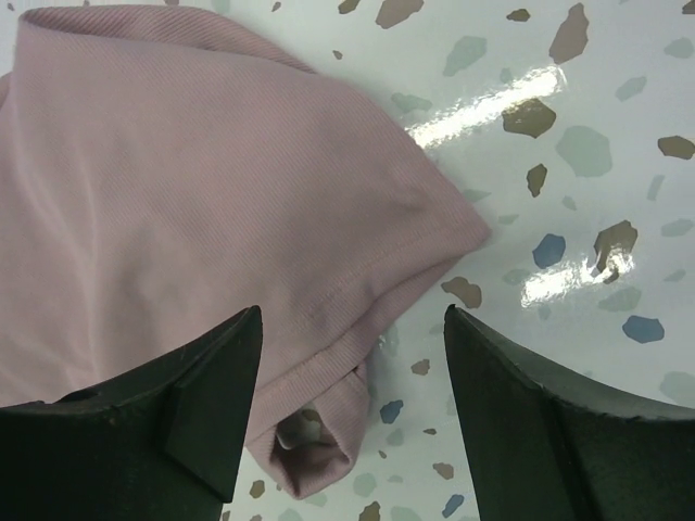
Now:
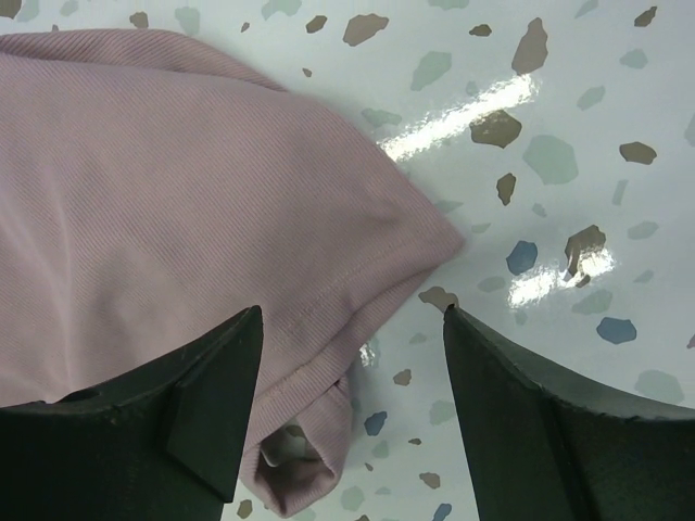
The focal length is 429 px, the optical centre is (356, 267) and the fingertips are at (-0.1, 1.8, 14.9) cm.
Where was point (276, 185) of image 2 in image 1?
[303, 167]
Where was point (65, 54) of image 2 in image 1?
[97, 29]
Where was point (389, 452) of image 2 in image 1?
[403, 440]
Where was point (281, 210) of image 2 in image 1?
[308, 193]
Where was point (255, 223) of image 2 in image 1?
[281, 205]
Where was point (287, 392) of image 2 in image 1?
[305, 376]
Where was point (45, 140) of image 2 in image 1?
[76, 115]
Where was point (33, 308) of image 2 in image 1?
[59, 283]
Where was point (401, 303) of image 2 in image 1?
[423, 292]
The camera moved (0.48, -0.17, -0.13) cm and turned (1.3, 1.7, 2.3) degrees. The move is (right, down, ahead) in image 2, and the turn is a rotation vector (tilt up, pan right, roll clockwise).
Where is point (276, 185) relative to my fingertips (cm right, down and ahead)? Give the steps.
Same point in image 1: (303, 167)
Lens distortion: small
With the camera's turn undone = (303, 167) rotated by (-1.3, -1.7, -2.3) degrees = (287, 179)
Shift in x = 287 − 276 = 11 px
Pixels from centre = 287 − 356 = -69 px
Depth = (focal length × move right − pixels from centre × move ahead) ÷ shift = (429 × 0.48 − (-69) × (-0.13)) ÷ 11 = (205.92 − 8.97) ÷ 11 = 196.95 ÷ 11 = 17.9 cm
Right of the camera = (x − centre x) × depth ÷ focal length = (276 − 356) × 17.9 ÷ 429 = -3.3 cm
Down from the camera = (y − centre y) × depth ÷ focal length = (185 − 267) × 17.9 ÷ 429 = -3.4 cm
Offset = (right, down, depth) − fingertips = (-3.3, -3.4, 17.9) − (-0.1, 1.8, 14.9) = (-3.2, -5.2, 3.0) cm
Would the fingertips close on that exact spot? no
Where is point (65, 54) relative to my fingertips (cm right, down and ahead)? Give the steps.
Same point in image 1: (97, 29)
Lens distortion: small
With the camera's turn undone = (97, 29) rotated by (-1.3, -1.7, -2.3) degrees = (73, 48)
Shift in x = 73 − 65 = 8 px, too small to triangulate
Depth by eye ≈ 18.8 cm
Right of the camera ≈ -12.9 cm
Down from the camera ≈ -9.5 cm
Offset = (right, down, depth) − fingertips = (-12.9, -9.5, 18.8) − (-0.1, 1.8, 14.9) = (-12.8, -11.3, 3.9) cm
Would the fingertips close on that exact spot? no
